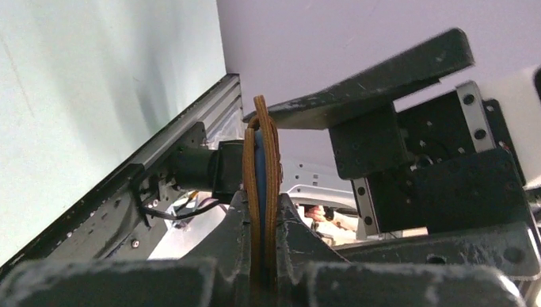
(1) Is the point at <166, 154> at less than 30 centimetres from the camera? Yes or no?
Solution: no
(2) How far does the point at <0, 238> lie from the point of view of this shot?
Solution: 26.5 centimetres
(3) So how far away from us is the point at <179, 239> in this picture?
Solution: 54.4 centimetres
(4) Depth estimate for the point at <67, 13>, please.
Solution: 31.3 centimetres
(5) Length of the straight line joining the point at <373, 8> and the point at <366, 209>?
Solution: 50.6 centimetres
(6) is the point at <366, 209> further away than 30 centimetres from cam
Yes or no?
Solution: no
